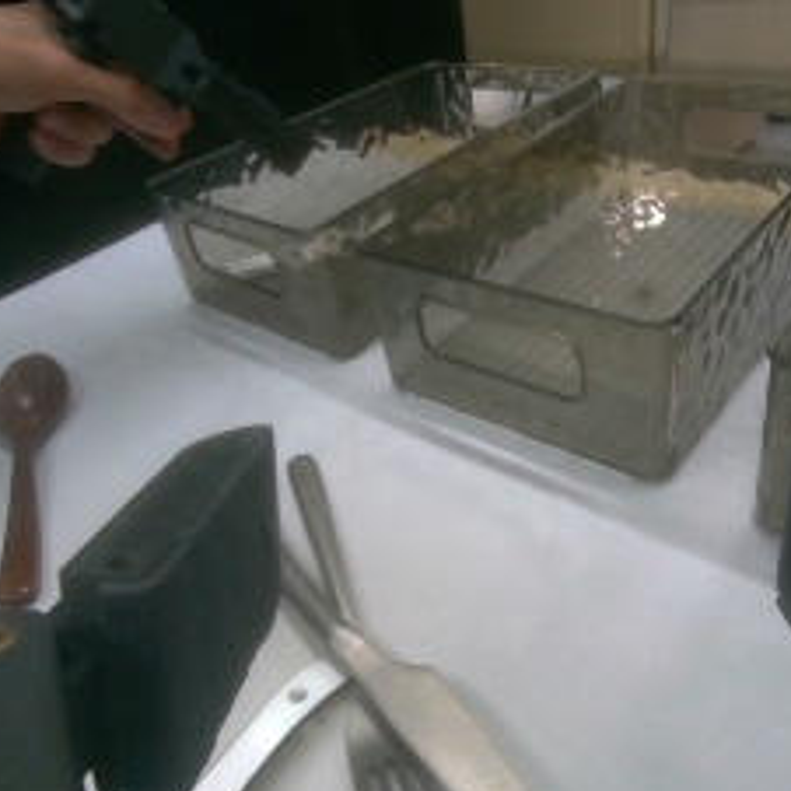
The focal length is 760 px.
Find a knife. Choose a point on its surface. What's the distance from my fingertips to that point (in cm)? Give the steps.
Where the fingertips would meet: at (520, 465), depth ≈ 11.2 cm
Knife: at (428, 719), depth ≈ 22.5 cm
Ahead = object depth − fingertip depth = 22.5 − 11.2 = 11.3 cm
Right of the fingertips ≈ -1.8 cm
Down from the fingertips ≈ 8.2 cm
Distance = √(ahead² + right² + down²) = √(11.3² + (-1.8)² + 8.2²) = 14.1 cm
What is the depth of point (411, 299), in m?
0.33
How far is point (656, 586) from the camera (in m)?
0.27
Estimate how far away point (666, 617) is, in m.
0.26
